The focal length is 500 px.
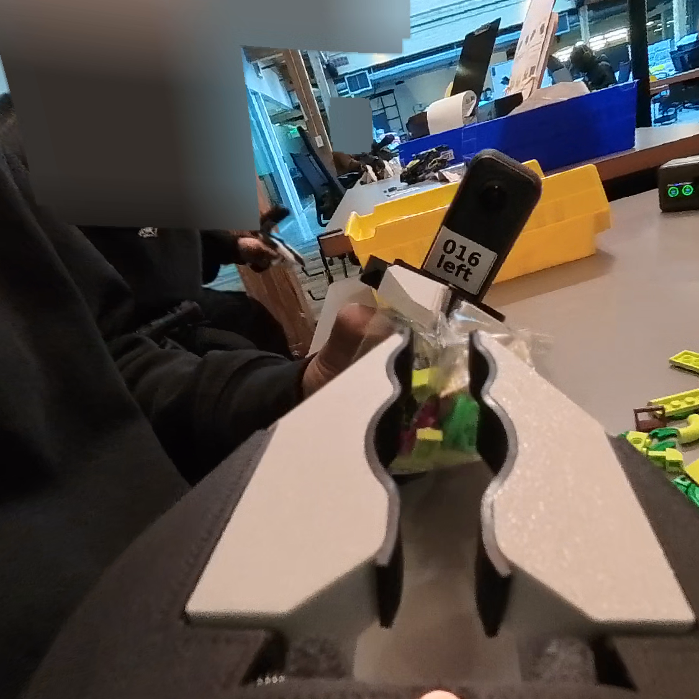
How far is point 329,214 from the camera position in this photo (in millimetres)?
4188

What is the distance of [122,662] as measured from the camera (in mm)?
63

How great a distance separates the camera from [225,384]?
362 mm

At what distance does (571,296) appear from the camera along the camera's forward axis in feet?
1.52

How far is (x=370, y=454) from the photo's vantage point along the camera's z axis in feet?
0.29

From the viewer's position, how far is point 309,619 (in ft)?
0.21

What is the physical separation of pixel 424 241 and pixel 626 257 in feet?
0.75

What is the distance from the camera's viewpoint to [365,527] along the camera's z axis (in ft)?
0.24

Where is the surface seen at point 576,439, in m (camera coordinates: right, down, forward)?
(0.042, 0.017, 0.085)

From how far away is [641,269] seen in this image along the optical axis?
469mm

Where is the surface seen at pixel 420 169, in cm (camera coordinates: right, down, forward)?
(21.2, -49.1, 139.1)

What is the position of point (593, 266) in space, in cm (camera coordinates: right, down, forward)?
(27.4, -9.3, 52.1)

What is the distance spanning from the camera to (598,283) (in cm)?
47.5
